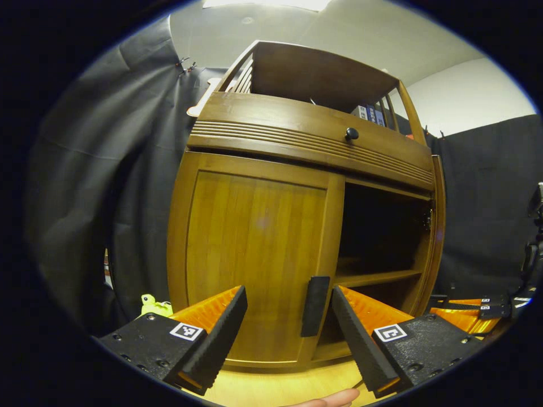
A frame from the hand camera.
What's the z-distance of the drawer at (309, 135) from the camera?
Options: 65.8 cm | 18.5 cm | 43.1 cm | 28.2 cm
28.2 cm
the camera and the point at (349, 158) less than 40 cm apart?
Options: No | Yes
Yes
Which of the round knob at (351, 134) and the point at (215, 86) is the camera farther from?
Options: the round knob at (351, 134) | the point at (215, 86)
the point at (215, 86)
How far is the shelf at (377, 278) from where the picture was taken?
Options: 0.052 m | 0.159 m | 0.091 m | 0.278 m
0.278 m
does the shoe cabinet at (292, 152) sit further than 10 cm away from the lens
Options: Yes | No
Yes
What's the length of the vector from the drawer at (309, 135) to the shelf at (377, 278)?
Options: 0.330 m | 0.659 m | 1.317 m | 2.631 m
0.330 m
